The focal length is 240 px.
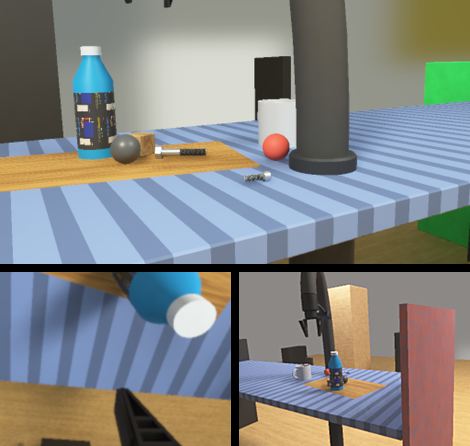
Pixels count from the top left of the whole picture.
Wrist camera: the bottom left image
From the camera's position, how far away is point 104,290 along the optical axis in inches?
13.13

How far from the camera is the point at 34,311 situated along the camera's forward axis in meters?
0.329

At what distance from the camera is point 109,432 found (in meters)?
1.548

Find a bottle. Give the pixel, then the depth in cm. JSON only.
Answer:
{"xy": [162, 288], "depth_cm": 20.0}

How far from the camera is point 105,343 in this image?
0.387 meters

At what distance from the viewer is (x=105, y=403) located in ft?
4.578
